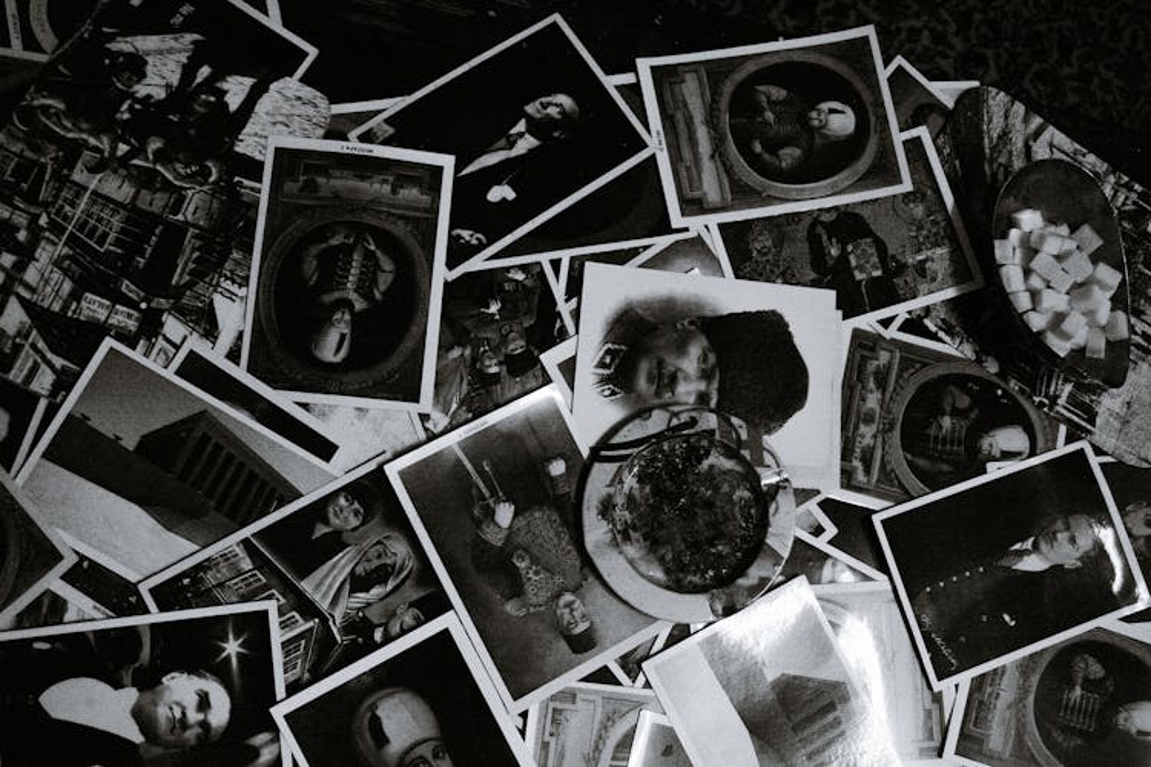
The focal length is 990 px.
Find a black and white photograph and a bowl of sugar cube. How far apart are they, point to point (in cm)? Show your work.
Black and white photograph: pixel (517, 548), depth ≈ 54.0 cm
Bowl of sugar cube: pixel (1064, 269), depth ≈ 54.3 cm
Offset across the image ≈ 33.5 cm
Depth offset = 54.3 − 54.0 = 0.3 cm
Straight-line distance = √(offset across the image² + depth offset²) = √(33.5² + 0.3²) = 33.5 cm
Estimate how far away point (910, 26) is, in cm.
68.7
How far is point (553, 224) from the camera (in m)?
0.554
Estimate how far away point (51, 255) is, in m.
0.531
